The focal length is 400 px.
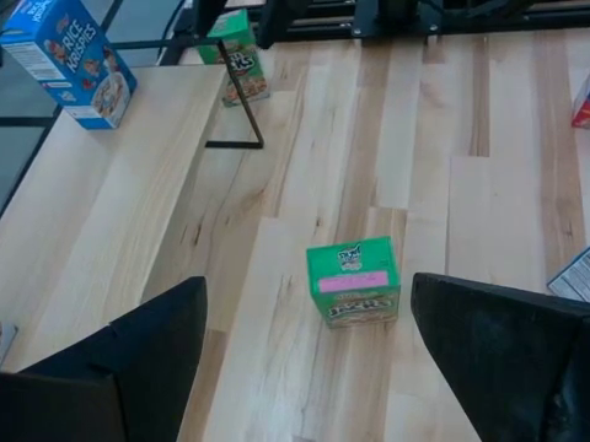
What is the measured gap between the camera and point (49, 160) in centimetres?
41.9

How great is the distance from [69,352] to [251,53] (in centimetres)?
53.4

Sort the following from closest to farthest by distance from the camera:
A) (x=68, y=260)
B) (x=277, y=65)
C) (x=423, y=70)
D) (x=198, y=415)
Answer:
1. (x=68, y=260)
2. (x=198, y=415)
3. (x=423, y=70)
4. (x=277, y=65)

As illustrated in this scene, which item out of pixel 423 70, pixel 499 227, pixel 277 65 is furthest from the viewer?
pixel 277 65

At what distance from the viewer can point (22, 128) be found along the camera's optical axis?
1.984m

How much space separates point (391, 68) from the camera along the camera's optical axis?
59.2 cm

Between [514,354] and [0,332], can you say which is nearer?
[514,354]

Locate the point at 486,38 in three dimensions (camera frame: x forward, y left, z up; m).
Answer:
(0.584, -0.272, 0.261)

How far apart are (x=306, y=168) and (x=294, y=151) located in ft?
0.115

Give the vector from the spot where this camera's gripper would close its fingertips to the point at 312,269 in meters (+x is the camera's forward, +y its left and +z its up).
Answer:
(0.224, -0.011, -0.020)

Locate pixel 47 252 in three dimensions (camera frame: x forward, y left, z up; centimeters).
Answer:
(36.0, 23.4, -3.0)

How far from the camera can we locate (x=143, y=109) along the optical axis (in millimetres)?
427

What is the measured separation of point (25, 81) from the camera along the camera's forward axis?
2.179 m

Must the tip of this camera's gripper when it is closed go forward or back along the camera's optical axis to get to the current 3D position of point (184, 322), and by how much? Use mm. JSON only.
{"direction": "back", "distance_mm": 23}

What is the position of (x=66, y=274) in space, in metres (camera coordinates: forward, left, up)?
(0.344, 0.205, -0.048)

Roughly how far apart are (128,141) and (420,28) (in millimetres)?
444

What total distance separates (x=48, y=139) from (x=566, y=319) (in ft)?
1.656

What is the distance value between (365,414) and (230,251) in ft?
0.783

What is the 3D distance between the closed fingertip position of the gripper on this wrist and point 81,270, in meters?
0.305

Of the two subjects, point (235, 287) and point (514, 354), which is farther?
point (235, 287)

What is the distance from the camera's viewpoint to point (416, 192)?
48.8 cm

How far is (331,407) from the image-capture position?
0.393m

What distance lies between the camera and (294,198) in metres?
0.516

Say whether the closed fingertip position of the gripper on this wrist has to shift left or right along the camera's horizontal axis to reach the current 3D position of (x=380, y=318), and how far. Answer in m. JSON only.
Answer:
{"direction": "right", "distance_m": 0.083}

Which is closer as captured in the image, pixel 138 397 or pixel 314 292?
pixel 138 397

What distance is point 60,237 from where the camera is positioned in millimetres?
365
